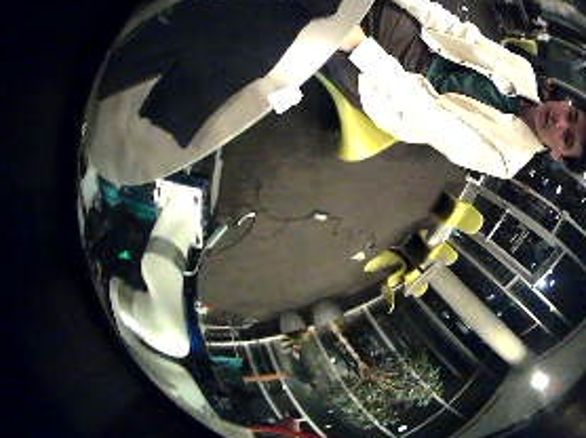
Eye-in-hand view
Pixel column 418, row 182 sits 1.39 metres from the camera.
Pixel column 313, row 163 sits 1.08 metres from the camera.
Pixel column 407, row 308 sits 3.51 metres from the camera.
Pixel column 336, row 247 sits 1.78 metres from the camera.
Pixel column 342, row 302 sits 3.12 metres from the camera.
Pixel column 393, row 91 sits 0.25 metres from the camera.
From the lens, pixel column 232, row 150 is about 0.95 metres away.
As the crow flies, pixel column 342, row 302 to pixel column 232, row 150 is 3.32 metres.
